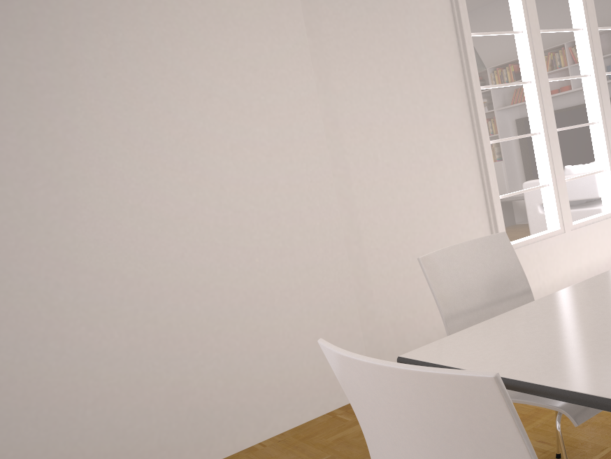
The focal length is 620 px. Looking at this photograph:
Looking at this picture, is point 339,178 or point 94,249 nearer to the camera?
point 94,249

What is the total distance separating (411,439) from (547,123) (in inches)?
168

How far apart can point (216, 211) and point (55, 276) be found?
2.71ft

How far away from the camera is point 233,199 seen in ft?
10.4

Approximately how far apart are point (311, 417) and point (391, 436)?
7.24 ft

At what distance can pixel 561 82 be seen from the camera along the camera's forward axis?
5.09 metres

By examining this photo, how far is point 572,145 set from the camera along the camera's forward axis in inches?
202

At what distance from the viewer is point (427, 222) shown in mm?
4144

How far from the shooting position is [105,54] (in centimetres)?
283

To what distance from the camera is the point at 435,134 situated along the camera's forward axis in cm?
422

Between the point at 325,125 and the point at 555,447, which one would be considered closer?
the point at 555,447

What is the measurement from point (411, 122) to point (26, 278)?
2.57m

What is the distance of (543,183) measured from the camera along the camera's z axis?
16.1 feet

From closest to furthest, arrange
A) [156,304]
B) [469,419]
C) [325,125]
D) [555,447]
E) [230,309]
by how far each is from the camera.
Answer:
1. [469,419]
2. [555,447]
3. [156,304]
4. [230,309]
5. [325,125]

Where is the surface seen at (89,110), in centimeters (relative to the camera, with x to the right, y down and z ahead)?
(-98, -54, 278)

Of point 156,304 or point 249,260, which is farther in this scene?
point 249,260

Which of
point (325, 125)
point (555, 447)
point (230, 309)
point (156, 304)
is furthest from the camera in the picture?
point (325, 125)

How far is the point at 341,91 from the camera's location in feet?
12.5

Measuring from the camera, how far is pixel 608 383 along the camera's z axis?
1.35 m

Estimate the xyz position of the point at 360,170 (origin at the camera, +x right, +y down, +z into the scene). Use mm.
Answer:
(340, -367, 3855)

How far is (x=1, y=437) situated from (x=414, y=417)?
209 centimetres

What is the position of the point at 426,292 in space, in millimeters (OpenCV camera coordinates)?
(791, 415, 4111)

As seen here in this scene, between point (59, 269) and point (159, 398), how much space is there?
0.77m
